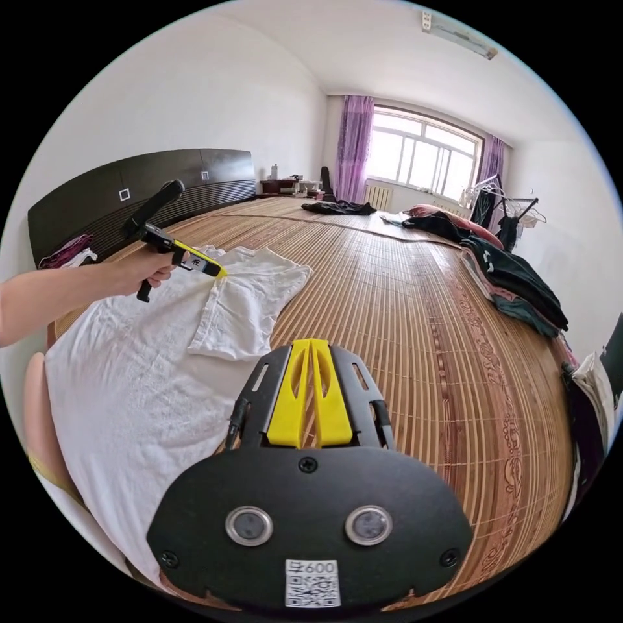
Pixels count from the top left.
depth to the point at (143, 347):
223 mm
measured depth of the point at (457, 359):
229 mm
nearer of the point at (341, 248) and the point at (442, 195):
the point at (341, 248)
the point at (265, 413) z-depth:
67 mm
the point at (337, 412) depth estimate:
67 mm
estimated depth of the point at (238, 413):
67 mm
